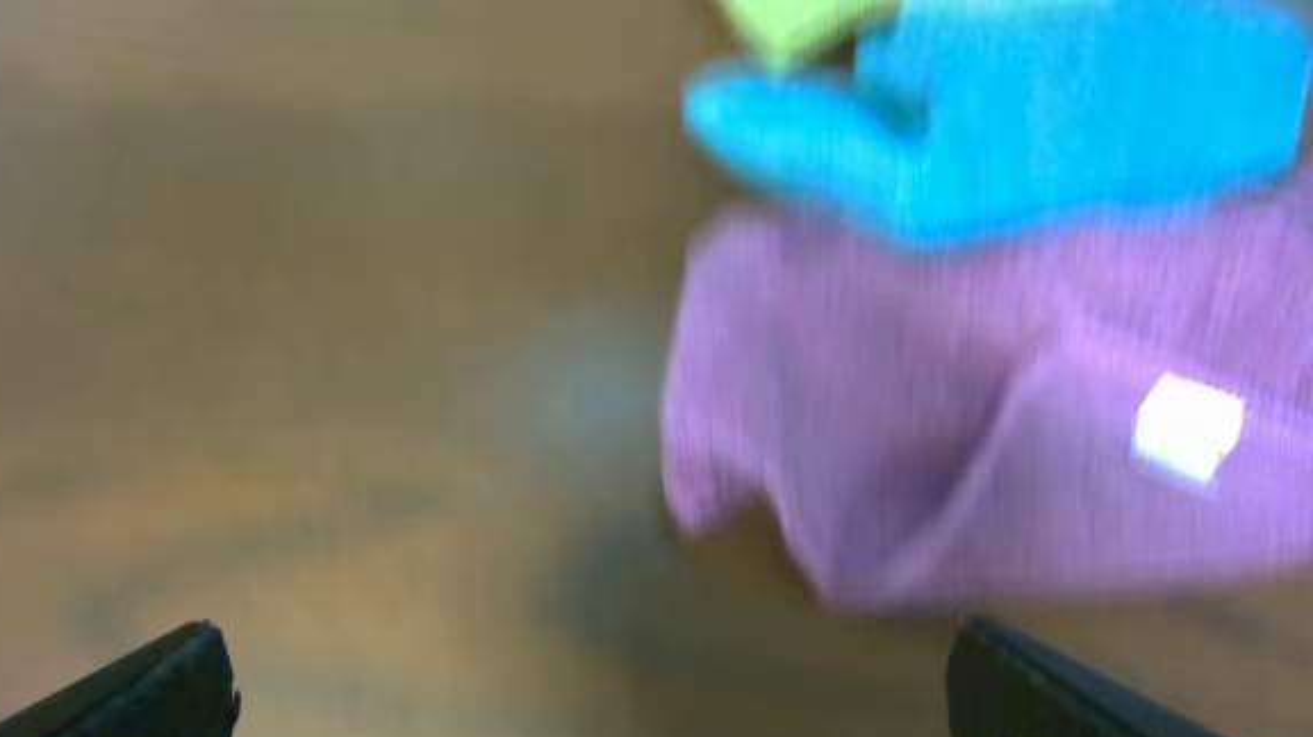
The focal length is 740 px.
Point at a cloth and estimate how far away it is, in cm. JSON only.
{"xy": [911, 390], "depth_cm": 24.1}
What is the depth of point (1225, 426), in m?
0.22
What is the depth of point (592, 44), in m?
0.34
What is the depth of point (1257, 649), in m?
0.21
